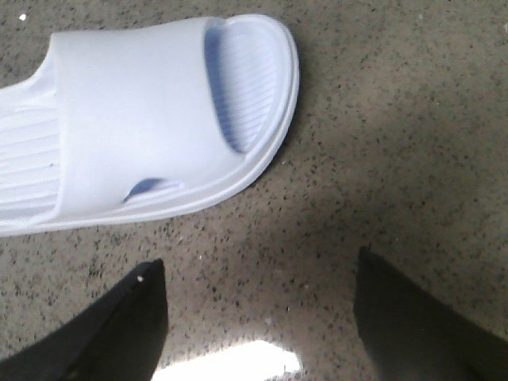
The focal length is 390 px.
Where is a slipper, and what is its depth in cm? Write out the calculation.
Location: (148, 123)
Endpoints: (136, 30), (156, 218)
Apparent size = sqrt((156 - 136)**2 + (218 - 30)**2) = 189 px
Actual size ~ 10.4 cm
Distance = focal length * actual size / apparent size = 390 * 10.4 / 189 = 21.5 cm
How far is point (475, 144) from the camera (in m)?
0.219
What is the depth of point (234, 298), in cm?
21.9
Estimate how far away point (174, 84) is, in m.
0.205
